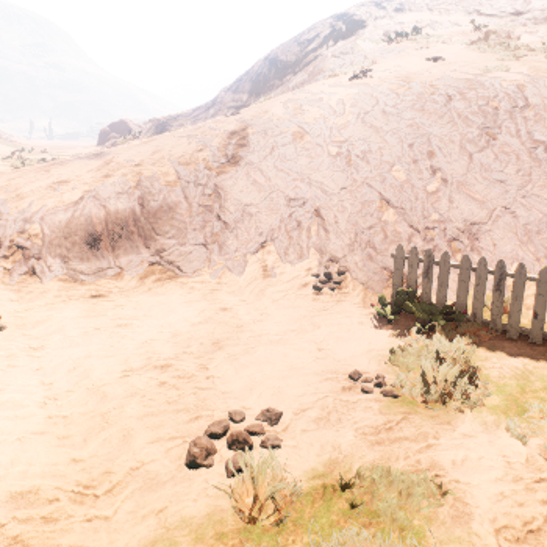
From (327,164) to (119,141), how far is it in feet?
79.6

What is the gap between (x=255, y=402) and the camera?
15.8 ft

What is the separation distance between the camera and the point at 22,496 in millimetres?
3683

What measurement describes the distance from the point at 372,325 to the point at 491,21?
24145mm

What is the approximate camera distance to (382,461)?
156 inches

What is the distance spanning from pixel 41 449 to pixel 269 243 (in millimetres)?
5332

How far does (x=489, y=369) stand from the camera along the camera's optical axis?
550cm

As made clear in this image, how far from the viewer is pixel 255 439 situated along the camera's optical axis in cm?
421

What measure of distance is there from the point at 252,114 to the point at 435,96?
4660 millimetres

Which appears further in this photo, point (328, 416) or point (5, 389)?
point (5, 389)

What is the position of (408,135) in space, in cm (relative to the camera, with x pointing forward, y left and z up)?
(1069, -305, 311)

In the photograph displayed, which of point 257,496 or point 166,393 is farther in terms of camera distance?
point 166,393

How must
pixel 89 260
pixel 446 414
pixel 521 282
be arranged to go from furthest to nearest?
pixel 89 260 → pixel 521 282 → pixel 446 414

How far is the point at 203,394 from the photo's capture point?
197 inches

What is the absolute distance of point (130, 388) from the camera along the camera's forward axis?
16.8 feet

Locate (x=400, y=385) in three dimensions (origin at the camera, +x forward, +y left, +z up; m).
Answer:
(5.09, -1.33, -1.13)

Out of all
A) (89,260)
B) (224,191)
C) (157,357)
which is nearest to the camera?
(157,357)

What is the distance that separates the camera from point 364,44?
72.8 feet

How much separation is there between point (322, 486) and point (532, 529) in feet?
4.65

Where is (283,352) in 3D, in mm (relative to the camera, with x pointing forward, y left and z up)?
(5870, -153, -888)

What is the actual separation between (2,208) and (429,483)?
8286mm

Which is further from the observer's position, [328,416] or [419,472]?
[328,416]

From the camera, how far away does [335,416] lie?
4.60 m
